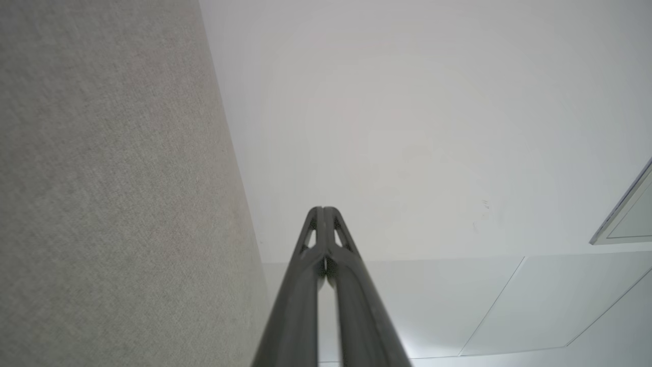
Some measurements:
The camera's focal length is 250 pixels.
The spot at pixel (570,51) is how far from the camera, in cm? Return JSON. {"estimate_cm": 44.2}
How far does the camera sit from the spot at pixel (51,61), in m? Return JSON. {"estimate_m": 0.121}
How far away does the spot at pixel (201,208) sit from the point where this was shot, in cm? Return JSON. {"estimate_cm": 25.4}
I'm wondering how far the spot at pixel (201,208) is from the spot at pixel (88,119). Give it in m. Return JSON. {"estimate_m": 0.131}
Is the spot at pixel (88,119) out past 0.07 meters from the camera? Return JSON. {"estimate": true}
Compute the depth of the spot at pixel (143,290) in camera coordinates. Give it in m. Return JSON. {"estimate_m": 0.178}
